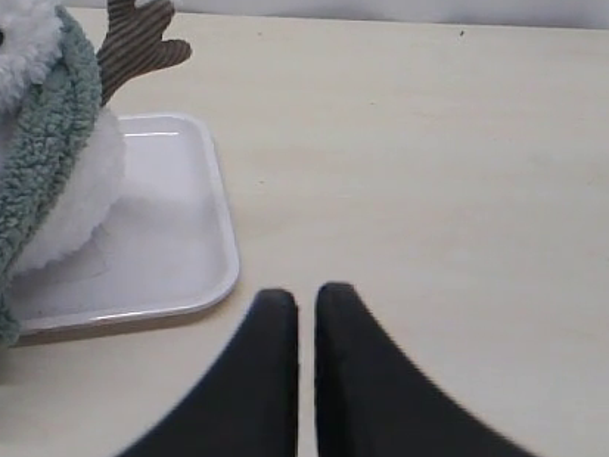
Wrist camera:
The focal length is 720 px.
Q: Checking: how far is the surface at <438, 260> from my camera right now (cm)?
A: Roughly 42.5 cm from the viewpoint.
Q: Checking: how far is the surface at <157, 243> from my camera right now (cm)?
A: Roughly 41.6 cm from the viewpoint.
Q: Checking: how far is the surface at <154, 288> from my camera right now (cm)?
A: Roughly 38.9 cm from the viewpoint.
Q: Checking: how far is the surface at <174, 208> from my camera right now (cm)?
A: Roughly 44.3 cm from the viewpoint.
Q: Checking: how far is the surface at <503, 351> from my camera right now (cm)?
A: Roughly 37.5 cm from the viewpoint.
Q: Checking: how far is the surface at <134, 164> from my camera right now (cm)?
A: Roughly 47.8 cm from the viewpoint.
